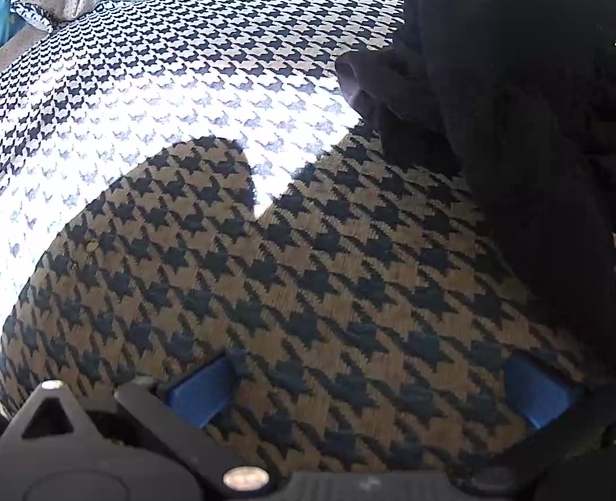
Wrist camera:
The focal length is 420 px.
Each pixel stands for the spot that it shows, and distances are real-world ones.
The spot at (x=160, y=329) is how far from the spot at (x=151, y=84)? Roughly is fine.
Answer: Approx. 24 centimetres
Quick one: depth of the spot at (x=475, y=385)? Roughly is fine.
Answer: Approx. 14 centimetres
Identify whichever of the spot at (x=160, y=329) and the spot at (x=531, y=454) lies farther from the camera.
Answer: The spot at (x=160, y=329)
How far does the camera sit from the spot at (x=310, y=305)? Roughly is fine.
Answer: Approx. 17 centimetres
